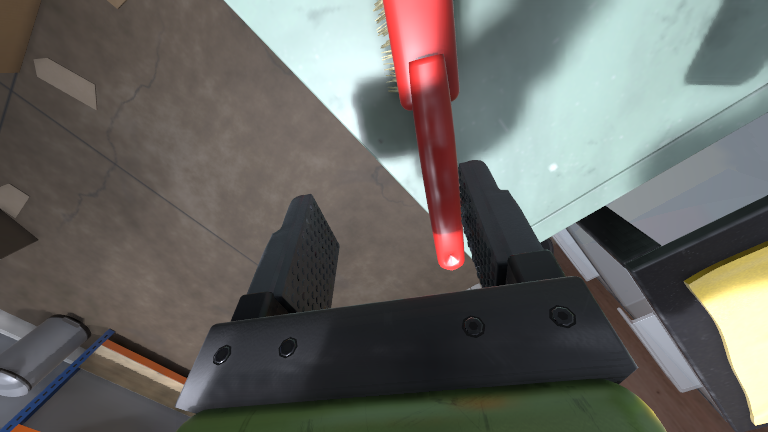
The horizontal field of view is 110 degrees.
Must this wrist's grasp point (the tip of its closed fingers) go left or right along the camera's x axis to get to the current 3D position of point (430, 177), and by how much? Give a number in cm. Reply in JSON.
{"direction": "right", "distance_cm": 2.6}

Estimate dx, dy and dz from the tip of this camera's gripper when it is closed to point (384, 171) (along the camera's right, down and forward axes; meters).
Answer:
(-0.001, -0.183, 1.014)

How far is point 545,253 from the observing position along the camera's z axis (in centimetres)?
7.2

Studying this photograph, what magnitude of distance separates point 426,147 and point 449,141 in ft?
0.046

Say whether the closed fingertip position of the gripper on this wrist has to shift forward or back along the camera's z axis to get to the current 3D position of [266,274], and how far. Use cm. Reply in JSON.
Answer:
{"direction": "back", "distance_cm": 3.9}

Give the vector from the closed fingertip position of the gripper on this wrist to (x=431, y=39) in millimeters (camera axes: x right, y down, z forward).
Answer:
(22, -91, 14)

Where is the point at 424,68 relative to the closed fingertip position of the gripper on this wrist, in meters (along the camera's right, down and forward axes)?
(0.018, -0.076, 0.016)

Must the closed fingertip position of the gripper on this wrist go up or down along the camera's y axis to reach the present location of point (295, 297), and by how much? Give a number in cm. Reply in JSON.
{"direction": "down", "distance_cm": 3.1}

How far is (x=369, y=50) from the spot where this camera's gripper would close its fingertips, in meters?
0.140

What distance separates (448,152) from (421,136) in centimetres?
1.9

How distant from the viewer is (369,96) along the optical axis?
0.218 meters

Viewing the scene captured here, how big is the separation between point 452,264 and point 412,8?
6.34 inches

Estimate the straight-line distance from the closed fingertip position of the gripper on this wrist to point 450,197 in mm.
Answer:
61

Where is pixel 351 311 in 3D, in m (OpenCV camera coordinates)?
(-0.008, 0.024, 0.068)

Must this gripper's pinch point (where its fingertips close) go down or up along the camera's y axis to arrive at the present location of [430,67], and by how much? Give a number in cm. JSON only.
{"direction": "up", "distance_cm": 7.7}

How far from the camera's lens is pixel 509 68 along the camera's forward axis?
0.203 meters

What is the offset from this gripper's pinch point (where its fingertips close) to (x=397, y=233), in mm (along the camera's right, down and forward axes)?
(60, 86, 1164)

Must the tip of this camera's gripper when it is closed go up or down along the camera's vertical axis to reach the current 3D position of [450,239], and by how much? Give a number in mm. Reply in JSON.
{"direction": "down", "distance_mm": 20}

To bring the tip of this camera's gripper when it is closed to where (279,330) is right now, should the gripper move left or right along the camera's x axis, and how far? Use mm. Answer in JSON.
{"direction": "left", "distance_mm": 30}

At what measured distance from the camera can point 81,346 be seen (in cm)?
188.7
